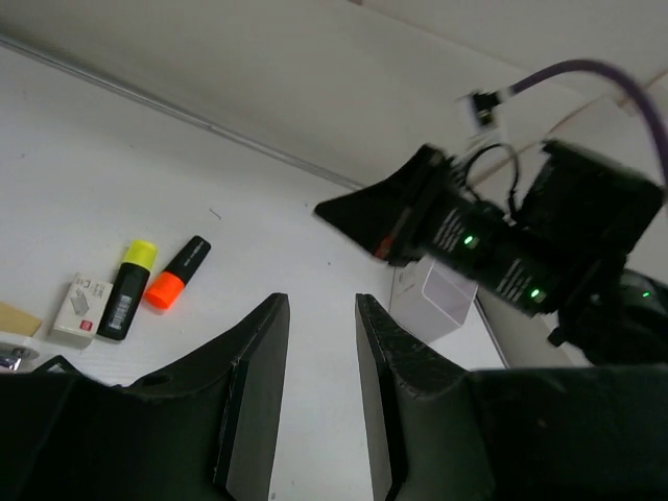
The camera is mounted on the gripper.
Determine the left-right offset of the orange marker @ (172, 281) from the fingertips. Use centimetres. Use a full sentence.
The TCP must translate sideways to align with the orange marker @ (172, 281), by 15.5 centimetres to the left.
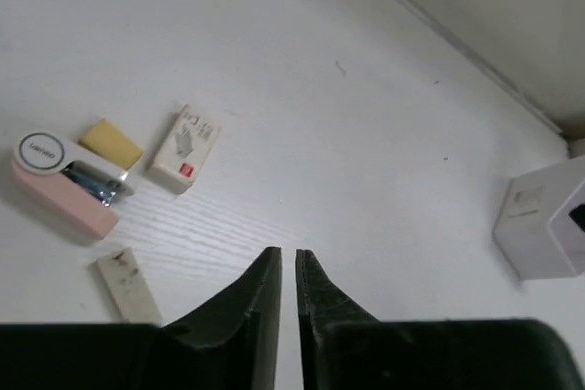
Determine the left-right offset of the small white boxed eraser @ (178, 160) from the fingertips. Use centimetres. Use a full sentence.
The TCP must translate sideways to align with the small white boxed eraser @ (178, 160), by 7.9 centimetres to the left.
